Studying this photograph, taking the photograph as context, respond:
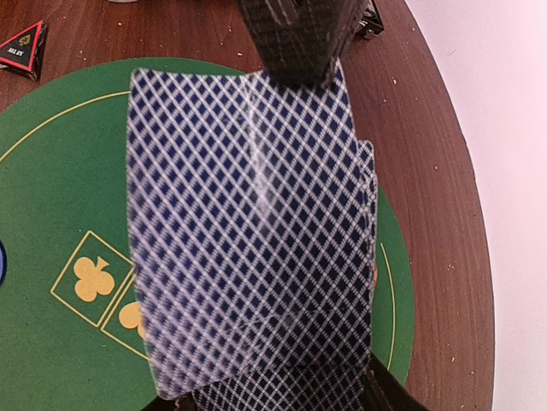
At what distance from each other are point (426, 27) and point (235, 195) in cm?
63.3

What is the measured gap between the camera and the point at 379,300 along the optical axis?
27.6 centimetres

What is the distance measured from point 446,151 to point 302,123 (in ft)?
1.394

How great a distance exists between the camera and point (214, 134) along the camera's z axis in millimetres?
66

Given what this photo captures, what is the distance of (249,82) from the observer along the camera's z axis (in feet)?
0.228

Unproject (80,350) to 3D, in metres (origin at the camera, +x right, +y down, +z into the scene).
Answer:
(-0.139, 0.104, 0.154)

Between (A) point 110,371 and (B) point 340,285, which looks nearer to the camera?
(B) point 340,285

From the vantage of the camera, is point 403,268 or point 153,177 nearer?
point 153,177

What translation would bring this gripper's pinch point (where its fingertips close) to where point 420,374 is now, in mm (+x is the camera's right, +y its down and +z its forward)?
(175, 158, 195)

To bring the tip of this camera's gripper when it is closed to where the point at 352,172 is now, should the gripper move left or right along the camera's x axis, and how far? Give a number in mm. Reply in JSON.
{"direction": "right", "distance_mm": 18}

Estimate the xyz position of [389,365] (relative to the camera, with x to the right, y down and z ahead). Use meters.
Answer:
(0.121, 0.176, 0.265)

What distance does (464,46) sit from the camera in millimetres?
415

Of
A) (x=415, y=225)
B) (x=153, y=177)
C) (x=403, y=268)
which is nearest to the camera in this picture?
(x=153, y=177)

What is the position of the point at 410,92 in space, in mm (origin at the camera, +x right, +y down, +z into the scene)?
(203, -169, 389)

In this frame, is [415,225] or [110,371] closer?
[110,371]

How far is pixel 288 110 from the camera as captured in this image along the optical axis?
7.0 centimetres

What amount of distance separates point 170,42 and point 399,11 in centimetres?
47.5

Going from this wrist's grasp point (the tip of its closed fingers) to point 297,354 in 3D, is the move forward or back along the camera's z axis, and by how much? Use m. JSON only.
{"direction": "back", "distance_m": 0.022}

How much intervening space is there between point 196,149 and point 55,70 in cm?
23.1

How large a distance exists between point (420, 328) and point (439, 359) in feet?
0.236

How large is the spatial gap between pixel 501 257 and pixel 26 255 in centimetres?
62.4

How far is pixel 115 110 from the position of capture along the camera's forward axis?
0.655 feet

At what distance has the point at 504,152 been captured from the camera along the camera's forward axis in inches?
15.14

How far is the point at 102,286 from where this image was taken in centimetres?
17.3

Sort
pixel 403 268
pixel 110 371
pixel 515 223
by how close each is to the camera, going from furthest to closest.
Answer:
pixel 515 223 > pixel 403 268 > pixel 110 371

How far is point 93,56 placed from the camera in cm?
19.9

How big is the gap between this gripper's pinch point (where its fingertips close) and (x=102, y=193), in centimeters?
17.1
